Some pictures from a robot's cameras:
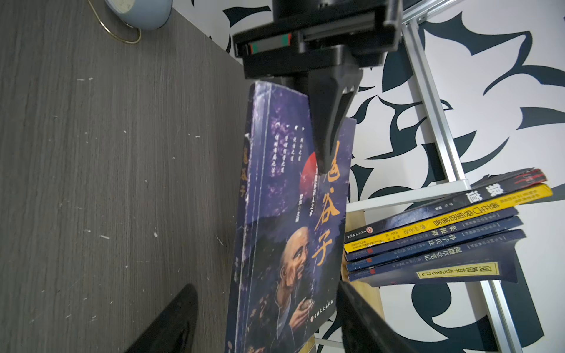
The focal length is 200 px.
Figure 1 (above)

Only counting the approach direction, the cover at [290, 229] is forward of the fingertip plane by 0.050 meters.
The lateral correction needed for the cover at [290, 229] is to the right.
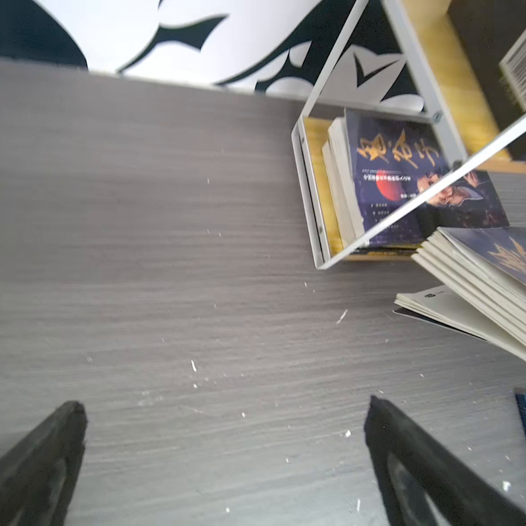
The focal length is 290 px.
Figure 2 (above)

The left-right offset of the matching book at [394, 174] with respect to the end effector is 0.197 meters right.
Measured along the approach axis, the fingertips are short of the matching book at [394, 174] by 0.275 meters.
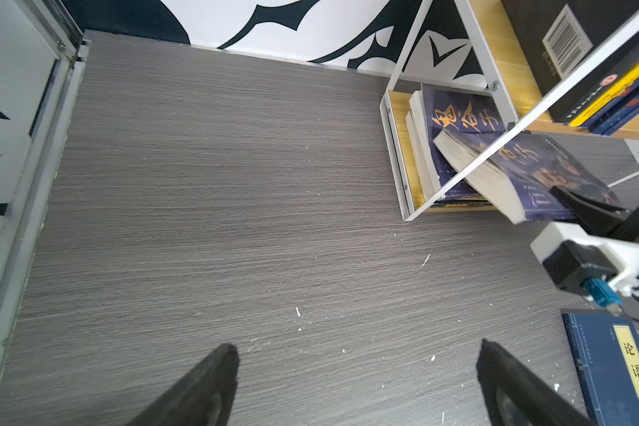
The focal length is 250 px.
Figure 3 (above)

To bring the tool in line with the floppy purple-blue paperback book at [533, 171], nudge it right.
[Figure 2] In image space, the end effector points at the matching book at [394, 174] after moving up.
